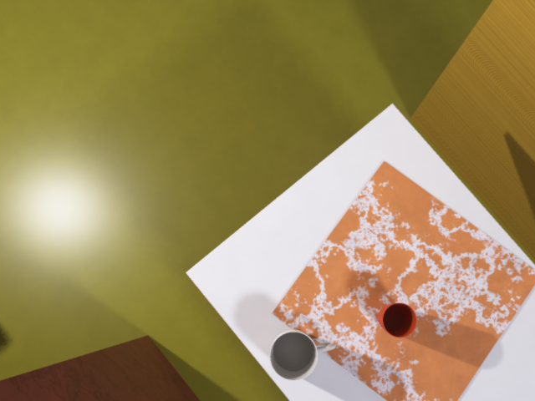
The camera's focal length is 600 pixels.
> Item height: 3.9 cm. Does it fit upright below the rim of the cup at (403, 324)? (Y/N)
Y
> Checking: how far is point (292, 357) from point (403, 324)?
22.0 cm
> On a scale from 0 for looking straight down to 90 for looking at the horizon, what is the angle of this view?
9 deg
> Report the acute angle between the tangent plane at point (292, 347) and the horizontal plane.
0 deg
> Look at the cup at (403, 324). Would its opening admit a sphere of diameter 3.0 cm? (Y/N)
Y
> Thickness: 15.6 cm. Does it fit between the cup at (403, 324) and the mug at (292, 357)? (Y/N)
N
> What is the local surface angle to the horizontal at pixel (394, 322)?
0 deg
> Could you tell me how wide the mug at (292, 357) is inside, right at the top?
8.2 cm
